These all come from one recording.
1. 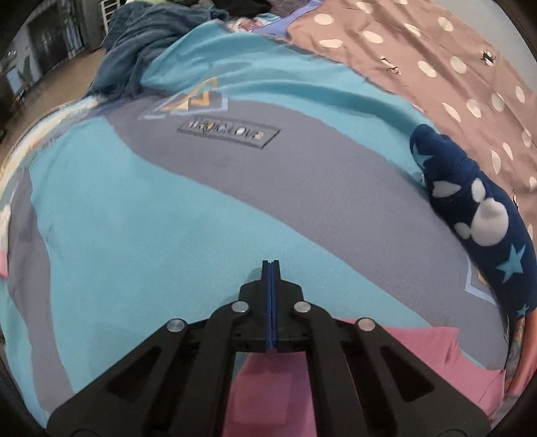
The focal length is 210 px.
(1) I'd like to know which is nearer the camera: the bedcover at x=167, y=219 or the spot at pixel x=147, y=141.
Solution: The bedcover at x=167, y=219, I think.
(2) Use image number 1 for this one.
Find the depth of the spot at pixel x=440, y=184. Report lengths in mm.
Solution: Roughly 182 mm from the viewpoint.
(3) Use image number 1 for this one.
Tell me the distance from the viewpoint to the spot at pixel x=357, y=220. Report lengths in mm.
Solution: Depth: 147 mm.
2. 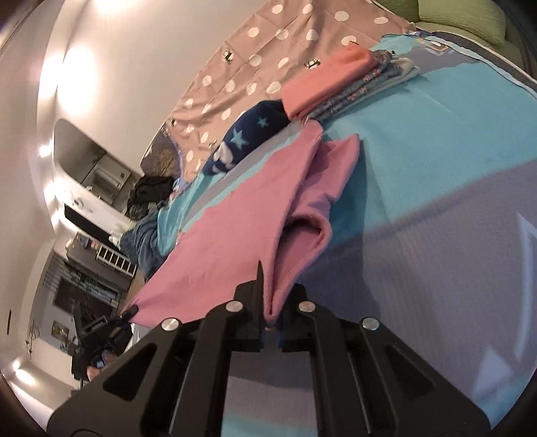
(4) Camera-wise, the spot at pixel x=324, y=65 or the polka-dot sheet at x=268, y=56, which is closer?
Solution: The spot at pixel x=324, y=65 is closer.
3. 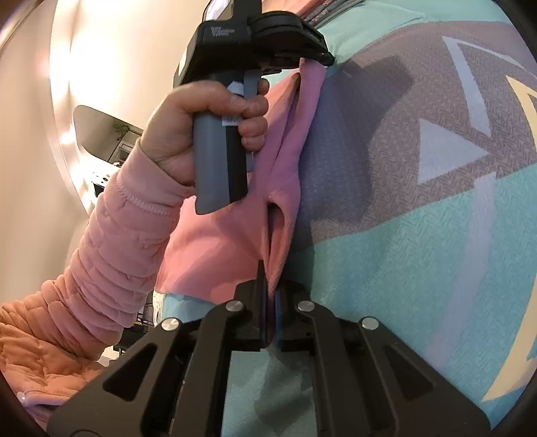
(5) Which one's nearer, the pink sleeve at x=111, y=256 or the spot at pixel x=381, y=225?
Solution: The nearer one is the spot at pixel x=381, y=225.
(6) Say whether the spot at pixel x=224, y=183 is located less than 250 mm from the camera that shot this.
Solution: yep
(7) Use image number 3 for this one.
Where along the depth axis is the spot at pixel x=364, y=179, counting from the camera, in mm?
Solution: Roughly 94 mm.
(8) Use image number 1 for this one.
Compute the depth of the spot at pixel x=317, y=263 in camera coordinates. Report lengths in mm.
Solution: Roughly 125 mm from the viewpoint.
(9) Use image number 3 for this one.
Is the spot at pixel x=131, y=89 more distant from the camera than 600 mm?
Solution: yep
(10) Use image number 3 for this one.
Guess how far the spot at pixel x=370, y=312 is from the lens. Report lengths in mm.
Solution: The spot at pixel x=370, y=312 sits about 67 mm away.
